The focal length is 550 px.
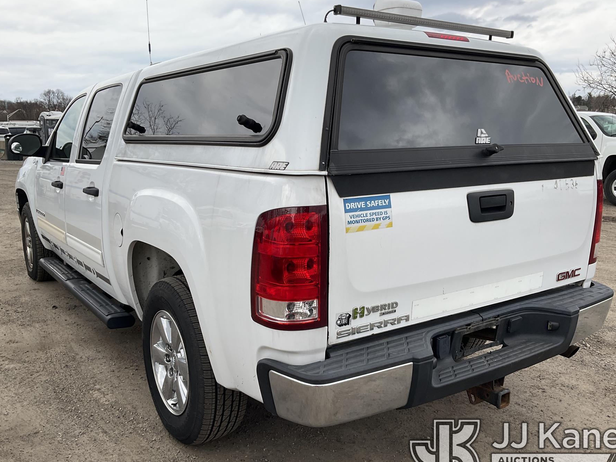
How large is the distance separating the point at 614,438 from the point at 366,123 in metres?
2.30

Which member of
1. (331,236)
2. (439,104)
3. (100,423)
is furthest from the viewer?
(100,423)

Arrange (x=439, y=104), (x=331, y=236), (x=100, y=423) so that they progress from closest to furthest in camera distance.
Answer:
(x=331, y=236) < (x=439, y=104) < (x=100, y=423)

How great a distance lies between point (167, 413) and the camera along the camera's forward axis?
3070 mm

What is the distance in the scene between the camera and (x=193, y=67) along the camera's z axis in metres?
3.09

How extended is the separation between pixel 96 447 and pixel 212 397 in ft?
2.79

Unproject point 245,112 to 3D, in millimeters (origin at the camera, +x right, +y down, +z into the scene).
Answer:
(-292, -550, 2571)

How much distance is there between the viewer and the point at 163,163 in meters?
3.04

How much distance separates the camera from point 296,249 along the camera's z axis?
2163 millimetres

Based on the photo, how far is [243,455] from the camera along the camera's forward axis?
2.95 metres

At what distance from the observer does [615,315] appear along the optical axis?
4971 millimetres

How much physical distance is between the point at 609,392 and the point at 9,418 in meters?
3.78

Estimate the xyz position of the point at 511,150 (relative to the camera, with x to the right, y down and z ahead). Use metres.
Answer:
(1.02, -0.40, 2.76)

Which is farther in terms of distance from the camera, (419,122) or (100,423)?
(100,423)

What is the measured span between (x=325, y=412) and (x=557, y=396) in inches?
82.6

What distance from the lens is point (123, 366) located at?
13.3ft

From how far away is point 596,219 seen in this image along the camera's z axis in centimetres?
307

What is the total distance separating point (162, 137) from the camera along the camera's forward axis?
10.3ft

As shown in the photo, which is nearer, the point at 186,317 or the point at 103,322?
the point at 186,317

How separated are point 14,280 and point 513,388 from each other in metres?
5.42

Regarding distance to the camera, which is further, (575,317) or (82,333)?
(82,333)

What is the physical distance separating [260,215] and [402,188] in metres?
0.63

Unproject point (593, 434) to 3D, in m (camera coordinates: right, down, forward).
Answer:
(1.64, 1.17, 3.10)
